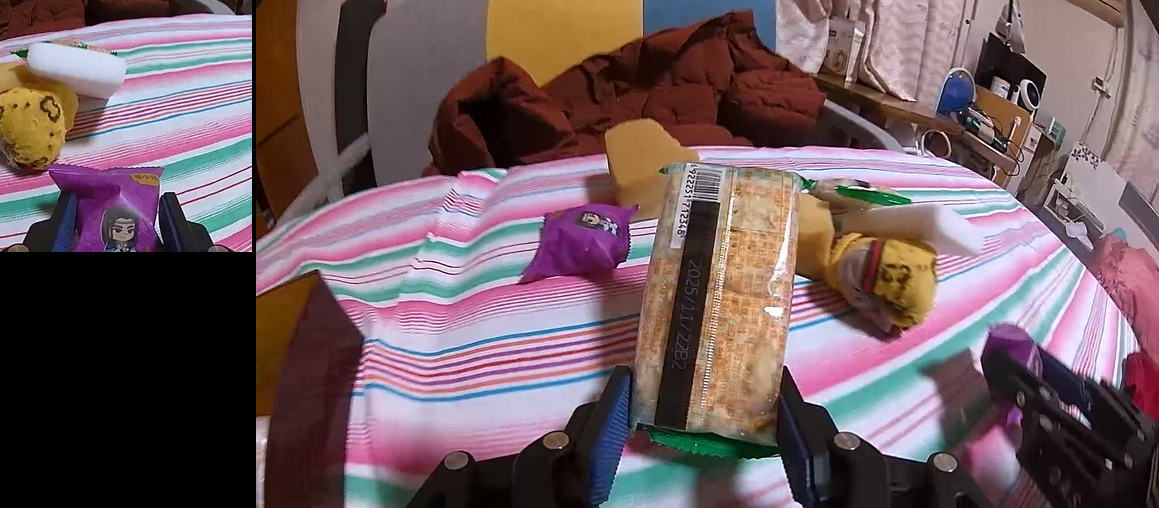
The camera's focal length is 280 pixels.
Q1. Is the yellow plush toy @ <28, 122> located more distant from the camera compared to the spot at pixel <155, 105>?
1: Yes
2: No
A1. 2

Q2. I need to know: is the white sponge @ <75, 72> nearer the camera than the spot at pixel <93, 129> is?
1: No
2: Yes
A2. 2

Q3. Can you tell how far the purple snack packet @ <113, 216> is from the camera?
1: 6.2 cm
2: 10.0 cm
A3. 2

Q4. Taking the spot at pixel <120, 95> as the closer one, how much farther is the spot at pixel <136, 20>?
1: 7.7 cm
2: 16.4 cm
3: 5.3 cm
4: 11.2 cm
A4. 2

Q5. What is the depth value of the spot at pixel <212, 196>?
1: 15.8 cm
2: 61.7 cm
3: 31.2 cm
4: 8.0 cm
A5. 1

Q6. The yellow plush toy @ <28, 122> to the purple snack packet @ <113, 216>, how far?
1: 15.8 cm
2: 8.4 cm
3: 29.8 cm
A6. 2

Q7. Estimate the distance from the camera to the spot at pixel <103, 106>.
1: 23.2 cm
2: 42.3 cm
A7. 1

Q8. Depth to the spot at pixel <213, 100>, please.
1: 24.1 cm
2: 14.0 cm
A8. 1

